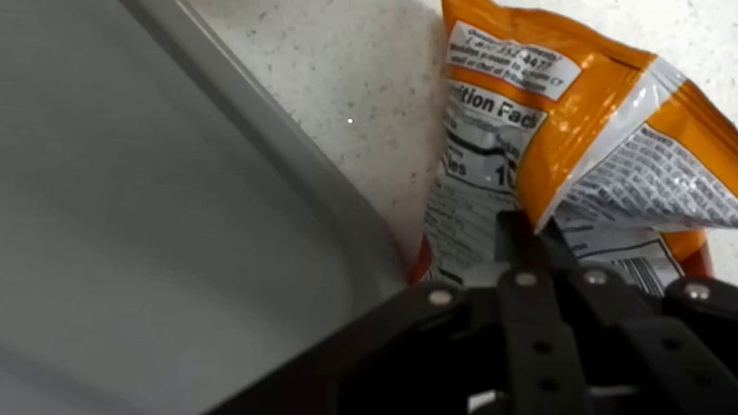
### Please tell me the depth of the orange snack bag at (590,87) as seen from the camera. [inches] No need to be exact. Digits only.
6

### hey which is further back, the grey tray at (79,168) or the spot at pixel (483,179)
grey tray at (79,168)

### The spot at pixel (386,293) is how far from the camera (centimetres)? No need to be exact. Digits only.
23

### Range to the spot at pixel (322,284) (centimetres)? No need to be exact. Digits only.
24

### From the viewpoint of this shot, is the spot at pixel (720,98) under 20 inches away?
yes

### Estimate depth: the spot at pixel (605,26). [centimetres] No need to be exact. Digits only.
22

